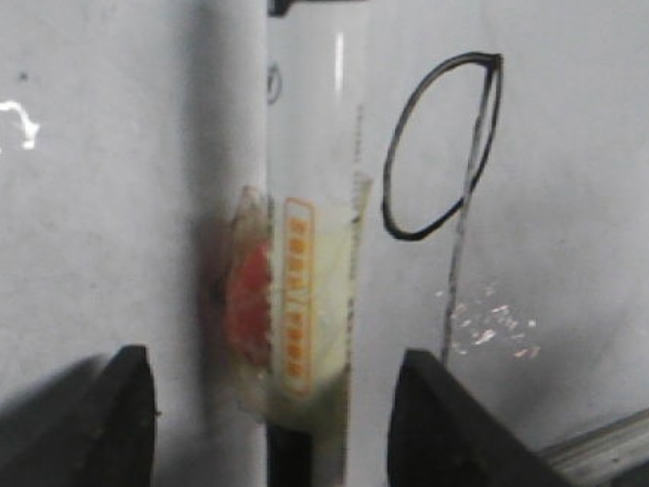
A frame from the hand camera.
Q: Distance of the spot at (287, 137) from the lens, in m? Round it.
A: Depth: 0.11 meters.
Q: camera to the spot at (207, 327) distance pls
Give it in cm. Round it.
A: That's 14 centimeters.
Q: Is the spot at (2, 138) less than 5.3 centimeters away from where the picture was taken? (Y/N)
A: N.
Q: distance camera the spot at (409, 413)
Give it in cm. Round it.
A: It's roughly 10 centimeters from the lens.
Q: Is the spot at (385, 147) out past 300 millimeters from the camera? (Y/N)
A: N.
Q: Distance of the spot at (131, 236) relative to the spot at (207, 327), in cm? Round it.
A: Looks like 3 centimeters.
